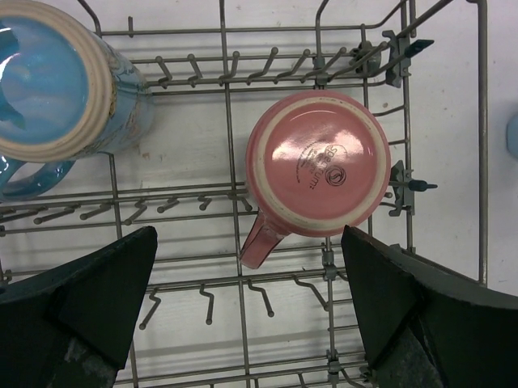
Query: Is the list [the blue handled mug seen at (76, 101), the pink mug seen at (319, 153)] already sorted by image x from largest to smallest, with x growing rightward?
Result: no
Query: If this photo were flipped top-to-bottom, on which side would the dish rack seen at (337, 367) appear, right or left?
Result: right
Query: Would moving the pink mug seen at (319, 153) a bit to the left, as the camera sees it, bring it sideways closer to the blue handled mug seen at (76, 101)?
Result: yes
